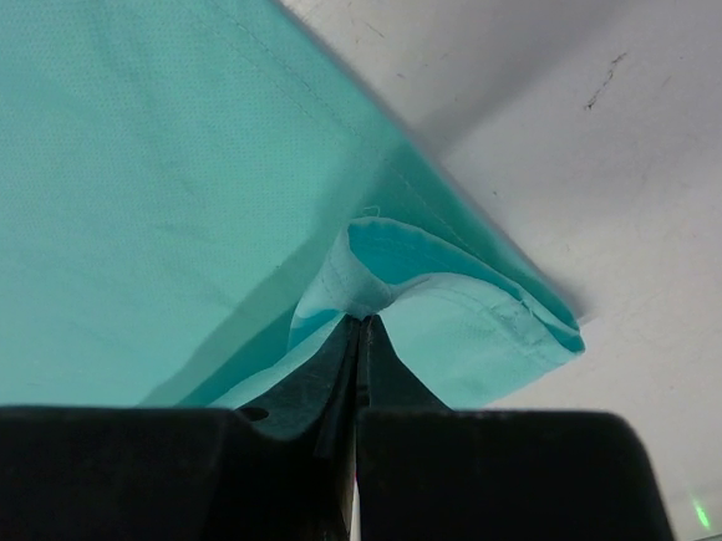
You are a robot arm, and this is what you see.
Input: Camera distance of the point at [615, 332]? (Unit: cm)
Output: The camera is 20.7 centimetres from the point at [615, 332].
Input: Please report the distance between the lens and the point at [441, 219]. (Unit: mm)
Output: The point at [441, 219] sits about 175 millimetres away.
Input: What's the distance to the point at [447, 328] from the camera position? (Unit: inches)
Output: It's 7.6 inches away.
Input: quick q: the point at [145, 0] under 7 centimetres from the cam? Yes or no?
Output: No.
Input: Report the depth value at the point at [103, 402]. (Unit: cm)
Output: It's about 26.0 centimetres away.
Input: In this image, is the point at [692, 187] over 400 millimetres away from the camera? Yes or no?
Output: No.
